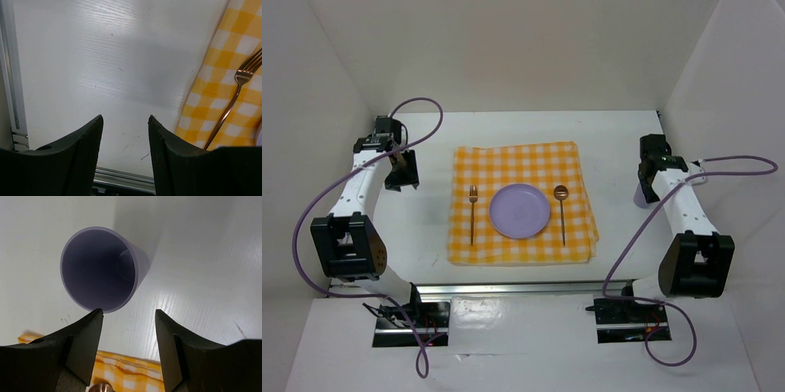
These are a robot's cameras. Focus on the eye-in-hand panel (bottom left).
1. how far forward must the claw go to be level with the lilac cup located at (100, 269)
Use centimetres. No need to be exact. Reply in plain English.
About 10cm, forward only.
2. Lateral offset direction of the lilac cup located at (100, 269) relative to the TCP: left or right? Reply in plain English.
Left, I think.
